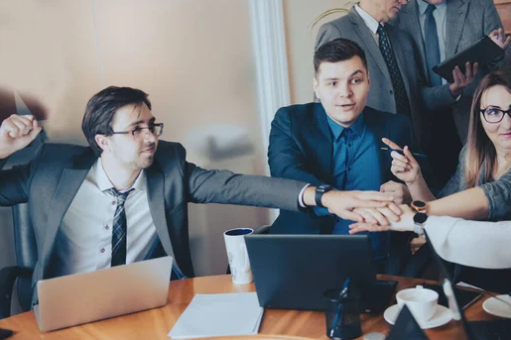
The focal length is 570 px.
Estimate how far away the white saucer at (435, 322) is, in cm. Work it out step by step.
Opposite edges: (383, 316), (452, 316)
Real span parallel to the image plane ~ 15.9 cm
Apparent span = 452 - 383 = 69 px
Distance from the camera = focal length * real span / apparent span = 570 * 15.9 / 69 = 131.3 cm
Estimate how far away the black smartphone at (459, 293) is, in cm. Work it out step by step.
Opposite edges: (421, 285), (482, 296)
Real span parallel to the image plane ~ 15.3 cm
Apparent span = sqrt((482 - 421)**2 + (296 - 285)**2) = 62 px
Distance from the camera = focal length * real span / apparent span = 570 * 15.3 / 62 = 140.7 cm
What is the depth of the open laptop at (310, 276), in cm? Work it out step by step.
Opposite edges: (254, 284), (396, 285)
Real span parallel to the image plane ~ 33.7 cm
Apparent span = sqrt((396 - 254)**2 + (285 - 284)**2) = 142 px
Distance from the camera = focal length * real span / apparent span = 570 * 33.7 / 142 = 135.3 cm
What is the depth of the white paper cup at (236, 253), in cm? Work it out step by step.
Opposite edges: (238, 227), (238, 285)
Real span parallel to the image plane ~ 16.6 cm
Apparent span = 285 - 227 = 58 px
Distance from the camera = focal length * real span / apparent span = 570 * 16.6 / 58 = 163.1 cm
